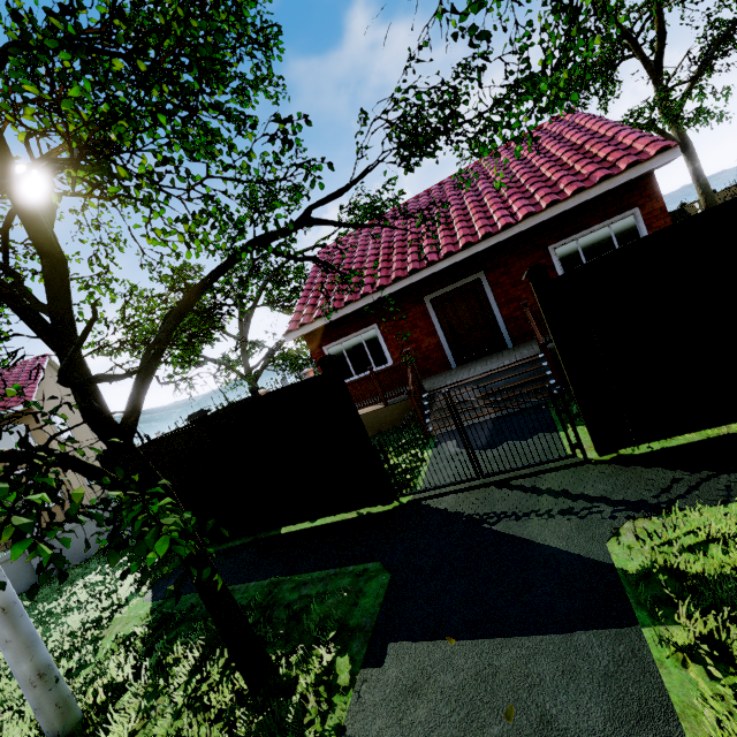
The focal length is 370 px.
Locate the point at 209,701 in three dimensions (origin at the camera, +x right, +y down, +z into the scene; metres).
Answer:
(-1.56, 3.26, 3.60)

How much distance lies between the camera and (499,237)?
29.9ft

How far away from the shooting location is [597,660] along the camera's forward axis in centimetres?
259

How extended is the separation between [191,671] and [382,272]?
370 inches

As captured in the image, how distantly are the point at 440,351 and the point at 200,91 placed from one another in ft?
27.6

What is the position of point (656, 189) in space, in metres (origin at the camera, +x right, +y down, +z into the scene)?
(6.59, -4.09, 8.41)

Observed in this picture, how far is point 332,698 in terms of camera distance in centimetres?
320

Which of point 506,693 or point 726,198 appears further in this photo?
point 726,198

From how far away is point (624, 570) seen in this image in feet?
10.4

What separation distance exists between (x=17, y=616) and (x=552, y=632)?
535 cm

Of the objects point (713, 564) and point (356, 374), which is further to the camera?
point (356, 374)

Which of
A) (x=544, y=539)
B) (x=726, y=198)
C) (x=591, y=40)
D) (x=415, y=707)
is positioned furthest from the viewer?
(x=726, y=198)

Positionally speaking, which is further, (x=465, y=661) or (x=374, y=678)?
(x=374, y=678)

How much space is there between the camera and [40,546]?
1.05 metres

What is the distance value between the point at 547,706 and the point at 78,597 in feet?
32.6

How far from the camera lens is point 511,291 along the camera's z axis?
388 inches

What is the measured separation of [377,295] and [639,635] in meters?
8.89

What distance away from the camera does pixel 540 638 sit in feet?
9.53

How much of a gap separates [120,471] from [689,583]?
12.8 ft

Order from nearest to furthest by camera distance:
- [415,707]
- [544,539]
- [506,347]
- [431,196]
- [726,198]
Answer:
[415,707] → [544,539] → [506,347] → [431,196] → [726,198]

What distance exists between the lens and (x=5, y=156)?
103 inches

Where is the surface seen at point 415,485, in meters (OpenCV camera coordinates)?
(0.75, 1.88, 5.92)

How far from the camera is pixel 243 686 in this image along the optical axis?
3.68m
